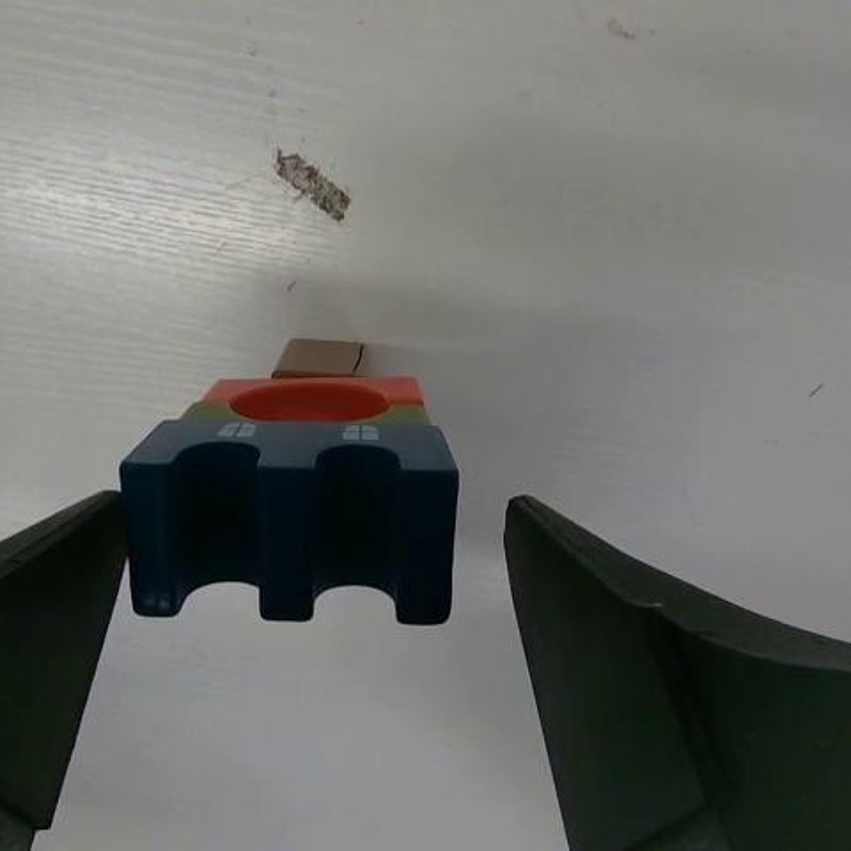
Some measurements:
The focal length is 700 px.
Input: Which of the two, the blue block at pixel [295, 509] or the small dark scuff at pixel [302, 176], is closer to the fingers of the gripper?
Output: The blue block.
Input: I need the approach-axis distance from the fingertips to the brown block at pixel [307, 359].
Output: About 93 millimetres.
Input: am I lined up on the brown block at pixel [307, 359] to within 20 millimetres
Answer yes or no.
Output: No.
